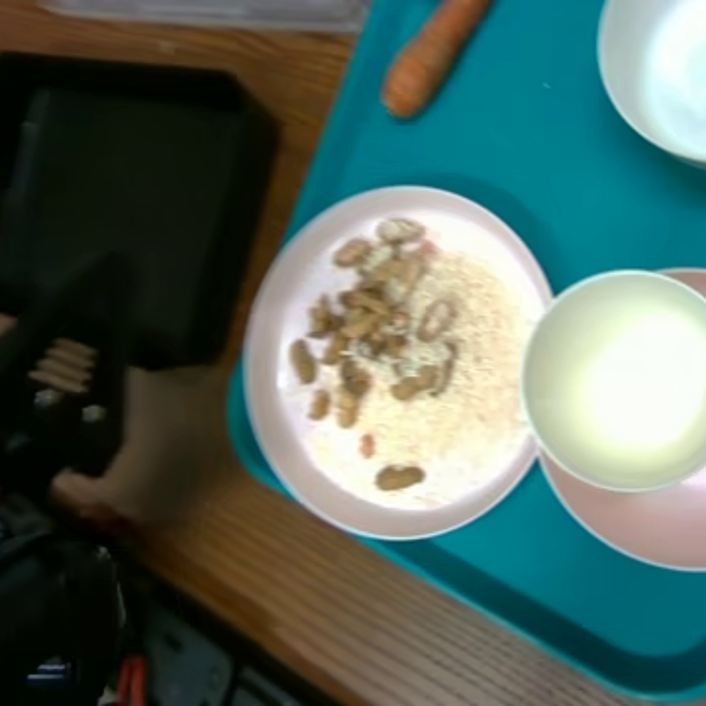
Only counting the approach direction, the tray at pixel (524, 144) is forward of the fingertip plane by 279 millimeters.
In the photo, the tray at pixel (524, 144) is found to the right of the gripper.
